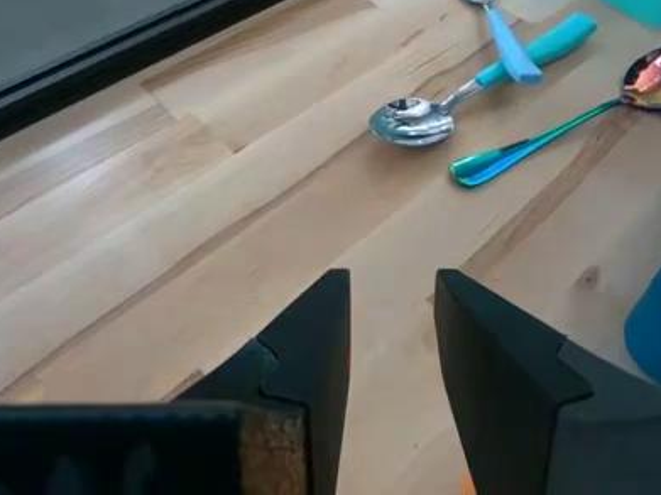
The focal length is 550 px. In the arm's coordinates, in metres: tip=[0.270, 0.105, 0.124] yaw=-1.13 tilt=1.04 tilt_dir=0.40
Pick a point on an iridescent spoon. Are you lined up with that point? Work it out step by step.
Iridescent spoon: at (594, 115)
Where the gripper would land if lowered straight down: (352, 461)
Offset right in the image ≈ 0.148 m
Offset up in the image ≈ 0.193 m
Image right, in the arm's axes = (cos(yaw), sin(yaw)) = (cos(-1.13), sin(-1.13)) = (0.427, -0.904)
Image up, in the arm's axes = (-sin(yaw), cos(yaw)) = (0.904, 0.427)
Move = offset right · image right + offset up · image up = 0.148 · (0.427, -0.904) + 0.193 · (0.904, 0.427) = (0.238, -0.051) m
Goal = tip + move = (0.270, 0.105) + (0.238, -0.051) = (0.508, 0.054) m
Distance to move = √(0.238² + (-0.051)²) = 0.243 m
Lined up (within 0.02 m)? 0.243 ≥ 0.02, so no
